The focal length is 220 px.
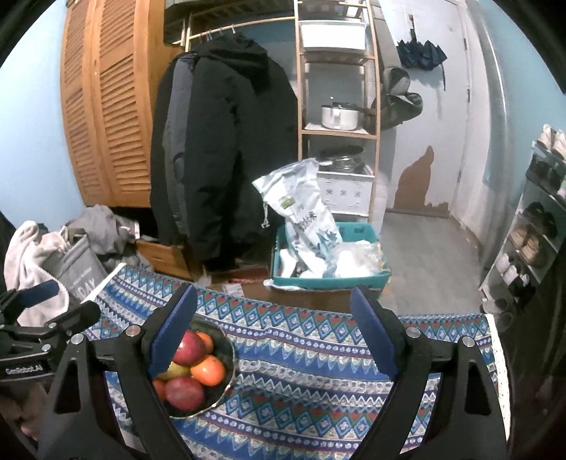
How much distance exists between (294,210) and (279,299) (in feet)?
0.90

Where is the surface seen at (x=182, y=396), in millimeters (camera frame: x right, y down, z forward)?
(-150, 277, 257)

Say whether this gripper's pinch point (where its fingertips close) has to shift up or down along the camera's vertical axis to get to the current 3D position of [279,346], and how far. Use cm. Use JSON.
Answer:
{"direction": "down", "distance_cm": 19.6}

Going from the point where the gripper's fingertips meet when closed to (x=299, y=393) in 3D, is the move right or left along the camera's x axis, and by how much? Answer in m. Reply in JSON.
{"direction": "right", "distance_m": 0.046}

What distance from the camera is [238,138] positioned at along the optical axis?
61.1cm

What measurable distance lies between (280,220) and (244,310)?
357 mm

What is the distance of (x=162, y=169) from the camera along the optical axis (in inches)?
25.57

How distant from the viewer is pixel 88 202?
947 millimetres

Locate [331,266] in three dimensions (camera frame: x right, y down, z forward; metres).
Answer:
(0.175, 0.114, 0.633)

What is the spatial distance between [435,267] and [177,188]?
1.38m

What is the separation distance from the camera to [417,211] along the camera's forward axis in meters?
1.53

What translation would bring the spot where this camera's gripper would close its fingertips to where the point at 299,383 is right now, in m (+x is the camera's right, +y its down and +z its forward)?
(0.046, 0.247, 0.198)

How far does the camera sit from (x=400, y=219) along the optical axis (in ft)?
4.88

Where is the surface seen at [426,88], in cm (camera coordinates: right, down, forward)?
(108.2, -99.3, 101.1)

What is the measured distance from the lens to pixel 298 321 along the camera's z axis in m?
0.44

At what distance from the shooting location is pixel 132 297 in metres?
0.52

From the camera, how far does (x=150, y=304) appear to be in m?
0.50

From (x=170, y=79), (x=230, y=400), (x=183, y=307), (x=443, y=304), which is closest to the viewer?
(x=183, y=307)

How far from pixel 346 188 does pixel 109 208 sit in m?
1.08

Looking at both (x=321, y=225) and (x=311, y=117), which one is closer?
(x=321, y=225)

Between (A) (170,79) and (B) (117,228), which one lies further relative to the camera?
(B) (117,228)

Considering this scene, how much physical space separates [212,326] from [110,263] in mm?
747

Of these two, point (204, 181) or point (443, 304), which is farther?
point (443, 304)

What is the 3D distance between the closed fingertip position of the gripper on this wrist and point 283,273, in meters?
0.55

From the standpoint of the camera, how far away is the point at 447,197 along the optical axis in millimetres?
1391

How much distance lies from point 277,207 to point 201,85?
1.435ft

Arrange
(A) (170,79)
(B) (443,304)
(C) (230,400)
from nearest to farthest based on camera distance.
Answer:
(C) (230,400), (A) (170,79), (B) (443,304)
